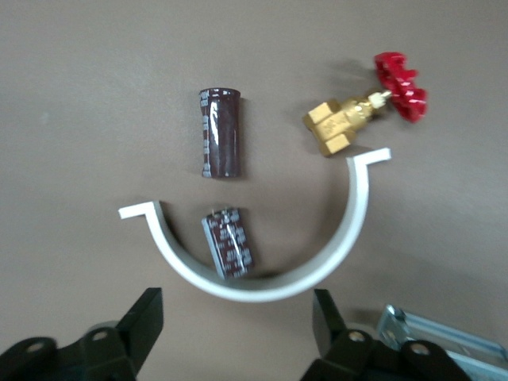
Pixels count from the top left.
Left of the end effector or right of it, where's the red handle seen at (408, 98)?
Pretty sure it's right.
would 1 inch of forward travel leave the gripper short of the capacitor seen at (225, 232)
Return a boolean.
true
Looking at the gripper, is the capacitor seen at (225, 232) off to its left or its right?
Pretty sure it's left.
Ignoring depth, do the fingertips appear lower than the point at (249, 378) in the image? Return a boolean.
False.
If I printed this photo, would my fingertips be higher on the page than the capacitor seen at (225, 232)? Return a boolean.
False.
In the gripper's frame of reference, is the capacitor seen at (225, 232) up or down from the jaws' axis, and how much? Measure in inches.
Shift 1.1 inches up.
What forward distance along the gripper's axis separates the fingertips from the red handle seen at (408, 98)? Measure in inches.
1.5 inches more.
